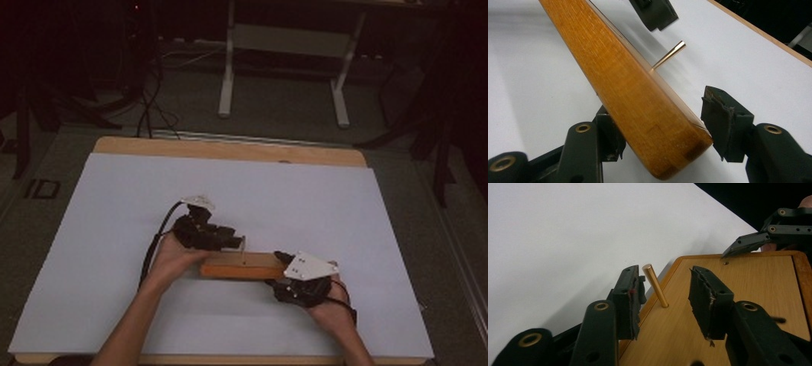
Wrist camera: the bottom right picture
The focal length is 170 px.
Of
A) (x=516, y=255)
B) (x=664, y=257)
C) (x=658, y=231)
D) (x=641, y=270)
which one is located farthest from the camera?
(x=658, y=231)

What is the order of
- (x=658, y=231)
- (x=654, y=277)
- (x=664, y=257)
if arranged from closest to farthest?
(x=654, y=277)
(x=664, y=257)
(x=658, y=231)

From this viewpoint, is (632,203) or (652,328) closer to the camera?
(652,328)

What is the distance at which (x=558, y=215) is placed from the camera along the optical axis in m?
0.183

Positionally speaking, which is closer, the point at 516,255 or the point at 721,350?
the point at 721,350

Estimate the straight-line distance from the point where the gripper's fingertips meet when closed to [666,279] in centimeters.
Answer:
6.9

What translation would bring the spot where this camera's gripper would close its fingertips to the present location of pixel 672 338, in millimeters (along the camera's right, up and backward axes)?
(5, -42, -1)

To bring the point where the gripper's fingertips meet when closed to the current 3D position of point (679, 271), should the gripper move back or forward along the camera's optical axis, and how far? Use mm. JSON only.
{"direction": "forward", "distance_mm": 75}

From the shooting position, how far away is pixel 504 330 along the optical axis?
0.366 feet

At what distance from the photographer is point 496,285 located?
0.124 m

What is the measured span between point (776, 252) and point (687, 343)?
0.417ft

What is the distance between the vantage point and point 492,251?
135 mm

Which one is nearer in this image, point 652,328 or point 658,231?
point 652,328

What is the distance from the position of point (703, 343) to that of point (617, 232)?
160mm

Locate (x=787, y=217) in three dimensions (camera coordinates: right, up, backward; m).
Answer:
(0.134, 0.056, -0.161)

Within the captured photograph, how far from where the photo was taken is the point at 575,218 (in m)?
0.191

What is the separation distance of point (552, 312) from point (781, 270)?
188mm

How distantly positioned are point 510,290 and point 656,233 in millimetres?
177

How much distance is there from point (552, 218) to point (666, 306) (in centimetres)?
15.3

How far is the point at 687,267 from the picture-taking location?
0.188 m

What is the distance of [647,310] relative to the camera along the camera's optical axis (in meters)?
0.147

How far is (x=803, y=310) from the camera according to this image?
9.9cm

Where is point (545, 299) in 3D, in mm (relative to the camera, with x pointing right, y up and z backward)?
(-84, -20, -131)

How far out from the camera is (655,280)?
0.406ft

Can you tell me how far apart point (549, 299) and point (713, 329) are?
4.97 inches

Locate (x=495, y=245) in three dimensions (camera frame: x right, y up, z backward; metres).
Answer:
(-0.130, 0.024, -0.138)

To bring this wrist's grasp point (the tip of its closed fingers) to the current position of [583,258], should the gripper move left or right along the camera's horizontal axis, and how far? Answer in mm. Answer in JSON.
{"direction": "left", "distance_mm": 77}
